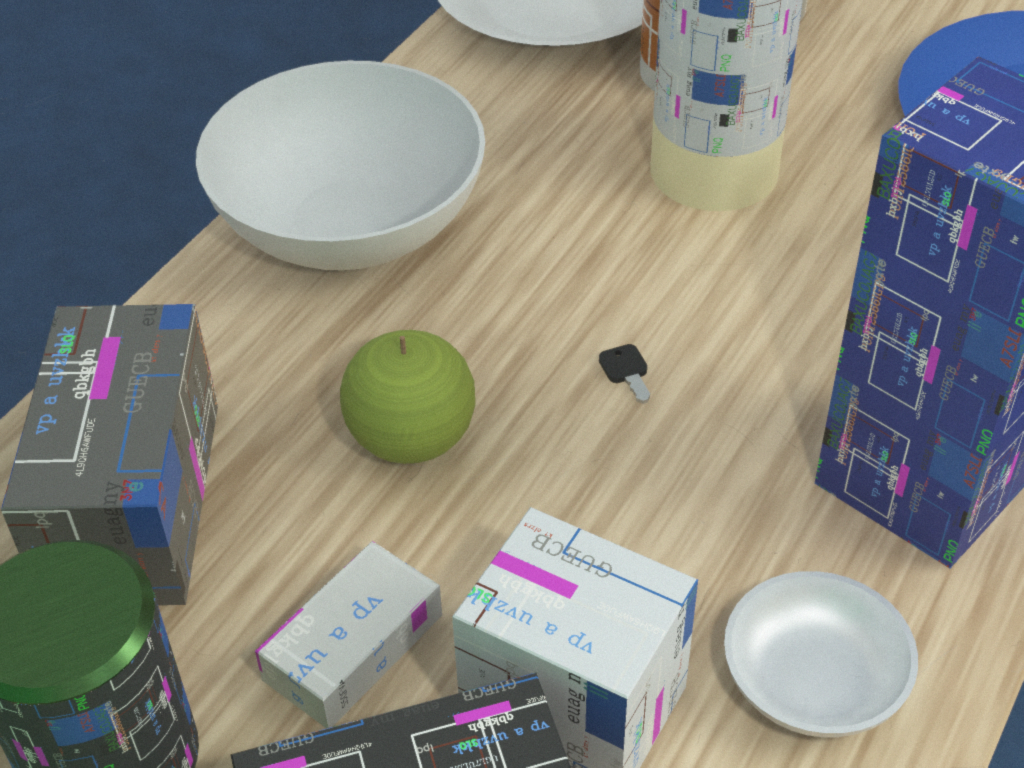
range to the bowl at (x=821, y=653): 0.69 m.
distant one of the key at (x=626, y=369), the box at (x=349, y=634): The key.
distance from the bowl at (x=821, y=653) to the key at (x=626, y=369): 0.19 m.
the spot at (x=217, y=424) depth: 0.79 m.
foreground pick, the spot at (x=599, y=173) vs the spot at (x=954, y=513): The spot at (x=954, y=513).
the spot at (x=557, y=680) depth: 0.60 m.
